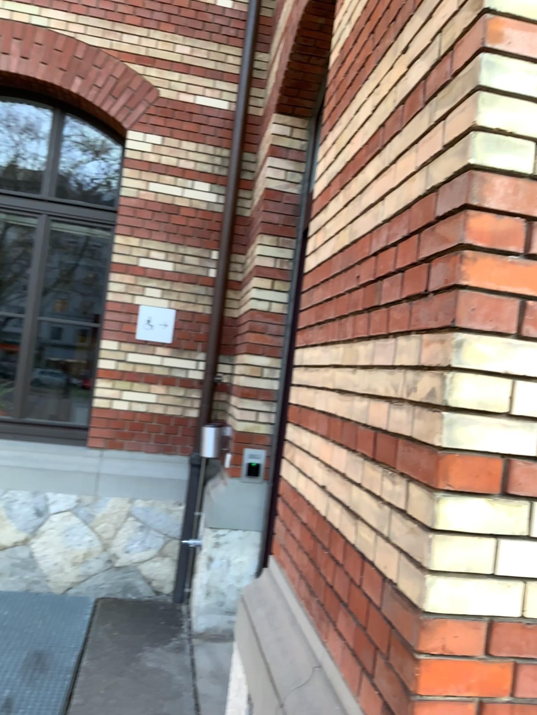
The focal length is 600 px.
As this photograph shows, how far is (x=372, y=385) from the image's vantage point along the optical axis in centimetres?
141

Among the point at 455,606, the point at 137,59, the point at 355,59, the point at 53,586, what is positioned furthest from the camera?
the point at 137,59

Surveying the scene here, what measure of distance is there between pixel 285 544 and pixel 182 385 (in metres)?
2.50

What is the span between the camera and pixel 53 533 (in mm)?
4152

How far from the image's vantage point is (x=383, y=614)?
3.72ft

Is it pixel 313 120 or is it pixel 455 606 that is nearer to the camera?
pixel 455 606

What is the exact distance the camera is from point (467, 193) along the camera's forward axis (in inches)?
42.0

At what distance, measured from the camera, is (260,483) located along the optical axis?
372 cm

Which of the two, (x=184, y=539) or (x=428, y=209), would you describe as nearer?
(x=428, y=209)

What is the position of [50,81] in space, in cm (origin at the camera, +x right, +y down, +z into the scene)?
(-157, -194, 431)

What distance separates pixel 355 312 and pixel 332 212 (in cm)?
52

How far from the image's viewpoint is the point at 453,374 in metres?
1.06

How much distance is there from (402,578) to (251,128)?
155 inches

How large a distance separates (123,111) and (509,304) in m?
4.03

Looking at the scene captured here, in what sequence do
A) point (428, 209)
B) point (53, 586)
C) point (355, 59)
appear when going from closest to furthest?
point (428, 209) → point (355, 59) → point (53, 586)

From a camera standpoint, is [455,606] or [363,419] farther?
[363,419]

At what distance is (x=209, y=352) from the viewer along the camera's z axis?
448cm

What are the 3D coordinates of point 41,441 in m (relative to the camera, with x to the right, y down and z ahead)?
(-1.61, 0.65, 4.26)

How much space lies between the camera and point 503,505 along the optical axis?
3.44ft

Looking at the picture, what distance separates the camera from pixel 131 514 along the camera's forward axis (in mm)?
4242

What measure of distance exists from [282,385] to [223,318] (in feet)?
4.26

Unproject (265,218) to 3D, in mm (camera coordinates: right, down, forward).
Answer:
(-11, -849, 3842)

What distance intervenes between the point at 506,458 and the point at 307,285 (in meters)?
1.27
